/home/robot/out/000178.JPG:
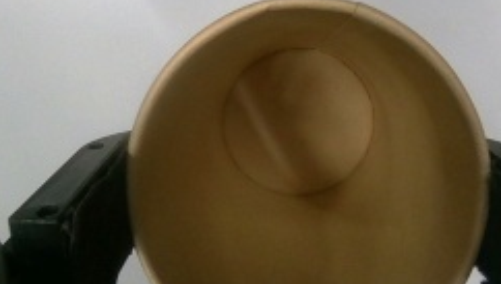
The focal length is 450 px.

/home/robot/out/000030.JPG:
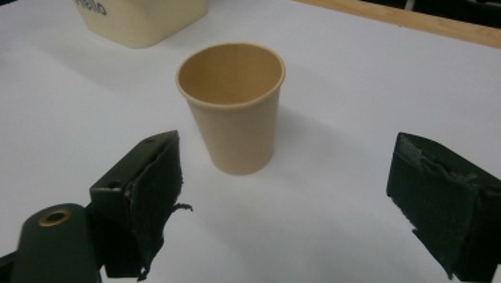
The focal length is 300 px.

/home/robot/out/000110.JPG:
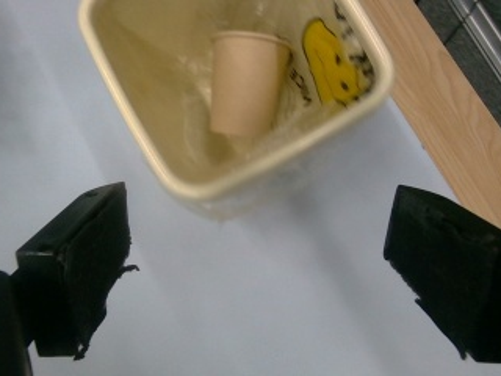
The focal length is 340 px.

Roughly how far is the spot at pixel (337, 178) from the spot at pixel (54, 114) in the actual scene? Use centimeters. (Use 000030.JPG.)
28.9 cm or so.
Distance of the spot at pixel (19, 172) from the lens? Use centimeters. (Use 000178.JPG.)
Approximately 35.1 cm.
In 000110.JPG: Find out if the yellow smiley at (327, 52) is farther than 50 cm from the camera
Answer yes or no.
no
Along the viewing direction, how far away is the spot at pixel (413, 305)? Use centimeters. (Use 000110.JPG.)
34.0 cm from the camera.
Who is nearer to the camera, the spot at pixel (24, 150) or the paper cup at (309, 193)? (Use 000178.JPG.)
The paper cup at (309, 193).
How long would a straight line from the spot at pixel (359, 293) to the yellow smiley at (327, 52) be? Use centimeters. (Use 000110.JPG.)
About 22.3 cm apart.
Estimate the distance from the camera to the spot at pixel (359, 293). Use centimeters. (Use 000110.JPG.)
Roughly 33.8 cm.
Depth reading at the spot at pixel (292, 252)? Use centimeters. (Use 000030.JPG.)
About 19.6 cm from the camera.
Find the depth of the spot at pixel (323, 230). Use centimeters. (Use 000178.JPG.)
The depth is 13.0 cm.
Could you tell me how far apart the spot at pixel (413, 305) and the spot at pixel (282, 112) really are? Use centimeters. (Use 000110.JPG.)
I'd say 22.7 cm.
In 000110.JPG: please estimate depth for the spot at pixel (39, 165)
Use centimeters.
33.1 cm, roughly.
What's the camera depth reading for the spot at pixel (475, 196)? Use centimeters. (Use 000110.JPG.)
It's about 37.7 cm away.
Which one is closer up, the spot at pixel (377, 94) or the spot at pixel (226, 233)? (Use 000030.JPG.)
Pretty sure it's the spot at pixel (226, 233).
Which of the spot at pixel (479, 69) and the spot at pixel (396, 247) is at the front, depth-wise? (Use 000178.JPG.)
The spot at pixel (396, 247).
